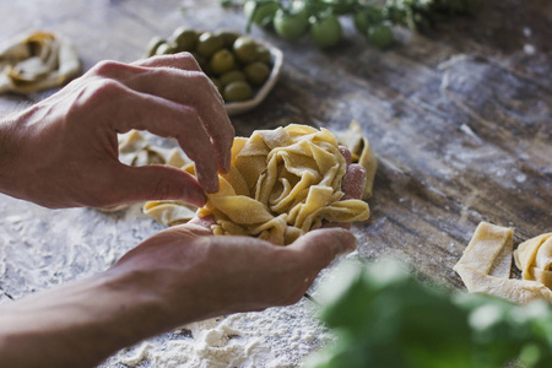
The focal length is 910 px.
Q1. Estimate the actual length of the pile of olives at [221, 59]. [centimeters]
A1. 10.0

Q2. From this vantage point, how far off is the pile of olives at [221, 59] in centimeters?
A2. 75.1

